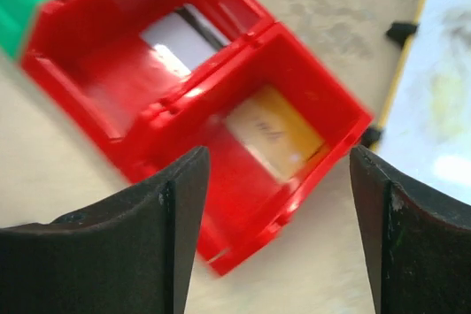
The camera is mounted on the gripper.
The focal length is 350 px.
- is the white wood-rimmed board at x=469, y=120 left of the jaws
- No.
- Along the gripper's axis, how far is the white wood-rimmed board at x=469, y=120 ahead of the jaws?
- 0.126 m in the pointing direction.
